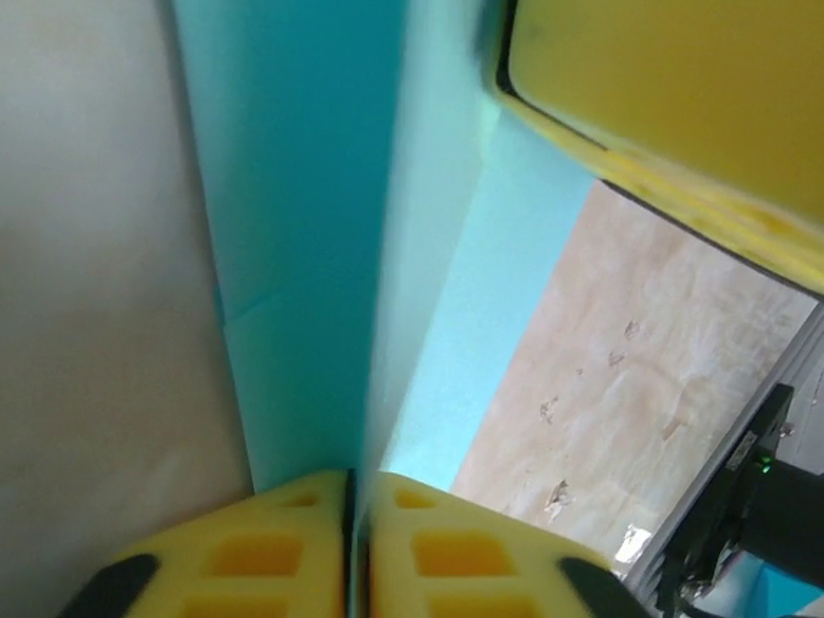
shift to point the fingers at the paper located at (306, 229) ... Left by 0.3 in, then up by 1.8 in.
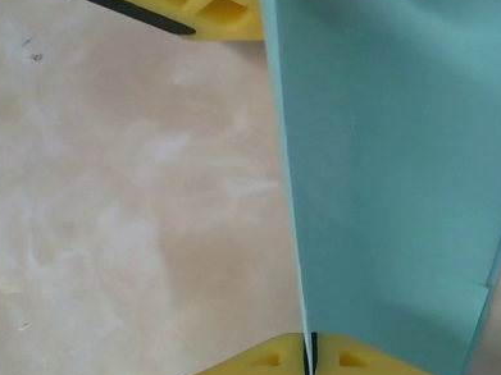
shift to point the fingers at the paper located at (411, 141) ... Right by 1.0 in, then up by 0.9 in.
